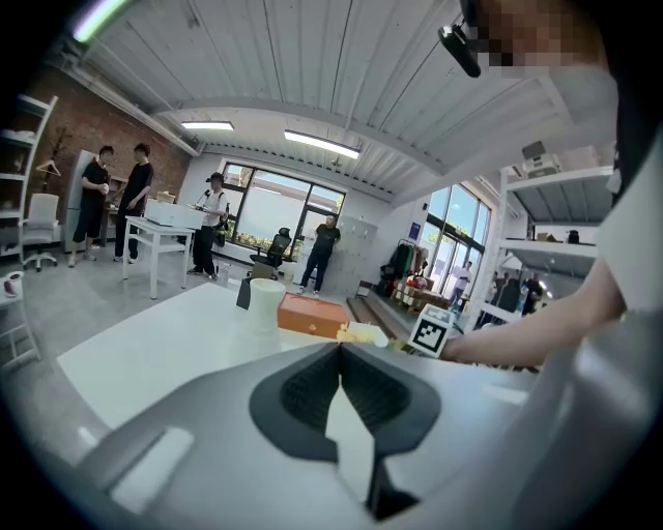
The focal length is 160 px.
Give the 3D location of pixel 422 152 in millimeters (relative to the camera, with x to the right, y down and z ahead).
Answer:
(1295, -1681, 1868)

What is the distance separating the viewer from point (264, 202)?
371.4cm

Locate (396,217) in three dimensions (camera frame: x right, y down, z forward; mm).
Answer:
(1615, -1250, 3915)

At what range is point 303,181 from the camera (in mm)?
3759

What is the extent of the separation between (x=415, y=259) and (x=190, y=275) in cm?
471.7

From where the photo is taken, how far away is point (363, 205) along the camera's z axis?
3797 millimetres

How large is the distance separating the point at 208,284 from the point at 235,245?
361.1cm

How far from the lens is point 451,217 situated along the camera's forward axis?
13.466ft

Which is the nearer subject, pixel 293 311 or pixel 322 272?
pixel 293 311

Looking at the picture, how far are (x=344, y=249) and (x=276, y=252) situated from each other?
1.451 metres

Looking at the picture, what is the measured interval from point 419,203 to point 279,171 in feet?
12.678

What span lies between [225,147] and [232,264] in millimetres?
3115

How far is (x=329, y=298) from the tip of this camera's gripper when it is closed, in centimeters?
305.7

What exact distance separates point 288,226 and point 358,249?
190.1 cm

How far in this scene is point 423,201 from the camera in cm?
395.0

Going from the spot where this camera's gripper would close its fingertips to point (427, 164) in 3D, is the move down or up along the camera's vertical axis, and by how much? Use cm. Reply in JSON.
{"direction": "up", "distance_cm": 155.6}

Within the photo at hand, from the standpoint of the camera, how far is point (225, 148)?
118.90 inches

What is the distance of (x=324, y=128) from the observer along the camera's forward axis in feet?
6.671

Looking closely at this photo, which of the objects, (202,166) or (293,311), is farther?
(202,166)

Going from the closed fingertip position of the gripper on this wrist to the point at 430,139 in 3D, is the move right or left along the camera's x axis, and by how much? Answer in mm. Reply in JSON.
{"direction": "right", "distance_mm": 1264}

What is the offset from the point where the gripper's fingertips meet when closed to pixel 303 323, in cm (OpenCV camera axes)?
(-11.0, 13.3, 36.3)

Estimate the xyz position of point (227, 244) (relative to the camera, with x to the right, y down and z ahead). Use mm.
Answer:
(-2730, -507, 3489)

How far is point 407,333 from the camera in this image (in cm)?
202.2

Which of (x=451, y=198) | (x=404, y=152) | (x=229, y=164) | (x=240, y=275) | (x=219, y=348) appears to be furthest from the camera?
(x=451, y=198)

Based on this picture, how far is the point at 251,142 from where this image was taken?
2756 millimetres

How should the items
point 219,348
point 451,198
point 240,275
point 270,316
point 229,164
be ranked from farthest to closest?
point 451,198
point 229,164
point 240,275
point 219,348
point 270,316
